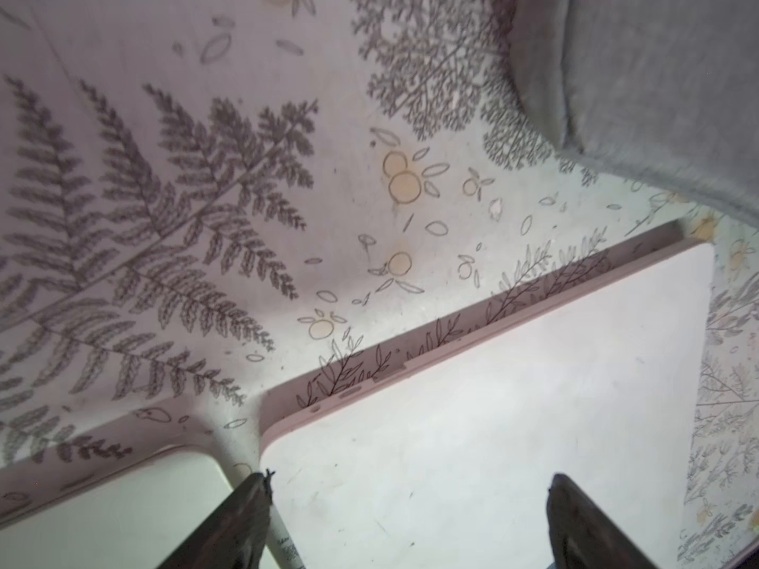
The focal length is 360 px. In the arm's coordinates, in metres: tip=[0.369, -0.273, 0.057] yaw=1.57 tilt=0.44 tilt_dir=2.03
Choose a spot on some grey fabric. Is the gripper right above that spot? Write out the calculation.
Grey fabric: pixel (734, 79)
Where the gripper would land: (379, 406)
Error right in the picture ≈ 0.110 m
Error up in the picture ≈ 0.100 m
Picture right, in the arm's axes = (cos(yaw), sin(yaw)) = (cos(1.57), sin(1.57)) = (0.001, 1.000)
Picture up, in the arm's axes = (-sin(yaw), cos(yaw)) = (-1.000, 0.001)
Move = error right × picture right + error up × picture up = 0.110 × (0.001, 1.000) + 0.100 × (-1.000, 0.001) = (-0.100, 0.110) m
Target = tip + move = (0.369, -0.273) + (-0.100, 0.110) = (0.269, -0.163) m
Distance to move = √((-0.100)² + 0.110²) = 0.149 m
Lined up (within 0.02 m)? 0.149 ≥ 0.02, so no
